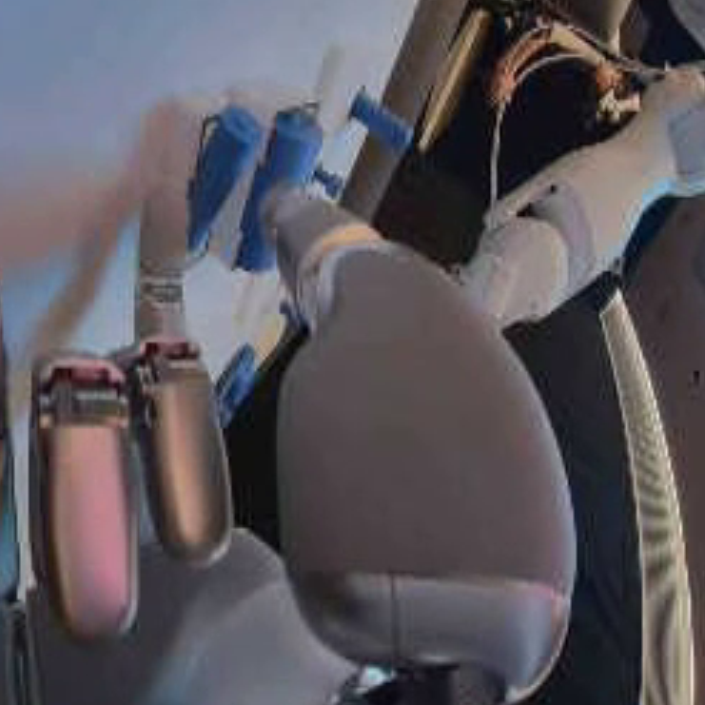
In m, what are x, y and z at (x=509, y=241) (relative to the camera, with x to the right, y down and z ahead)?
(0.170, -0.089, 0.399)

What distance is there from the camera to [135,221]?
0.378 ft

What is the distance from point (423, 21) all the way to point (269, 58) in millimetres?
295

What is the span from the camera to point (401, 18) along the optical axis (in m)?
0.26

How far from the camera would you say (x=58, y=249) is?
0.285 ft

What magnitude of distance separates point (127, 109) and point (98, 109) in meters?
0.01

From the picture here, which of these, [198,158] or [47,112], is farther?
[198,158]

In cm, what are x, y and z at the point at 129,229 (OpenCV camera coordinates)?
(-7.6, -3.4, 11.4)

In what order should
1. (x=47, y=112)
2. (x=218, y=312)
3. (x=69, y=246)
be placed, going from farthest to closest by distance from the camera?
1. (x=218, y=312)
2. (x=69, y=246)
3. (x=47, y=112)

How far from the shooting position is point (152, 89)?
0.297 ft

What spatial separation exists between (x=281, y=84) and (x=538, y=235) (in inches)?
12.77

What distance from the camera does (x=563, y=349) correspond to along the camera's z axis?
2142 millimetres

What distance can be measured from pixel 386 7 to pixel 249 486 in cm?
86.6

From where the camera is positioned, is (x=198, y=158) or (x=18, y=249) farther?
(x=198, y=158)

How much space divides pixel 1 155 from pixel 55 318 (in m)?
0.06

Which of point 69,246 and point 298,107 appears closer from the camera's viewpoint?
point 69,246

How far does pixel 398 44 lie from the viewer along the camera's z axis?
288mm

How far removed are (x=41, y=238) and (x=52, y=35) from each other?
0.05 meters

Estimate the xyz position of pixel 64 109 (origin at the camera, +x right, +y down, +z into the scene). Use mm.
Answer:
(-66, -47, 66)

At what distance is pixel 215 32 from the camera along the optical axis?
10.1 centimetres

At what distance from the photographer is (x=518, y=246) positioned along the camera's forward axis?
1.290 ft

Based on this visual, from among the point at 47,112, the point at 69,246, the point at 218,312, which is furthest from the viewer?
the point at 218,312

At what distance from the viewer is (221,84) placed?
11.8cm
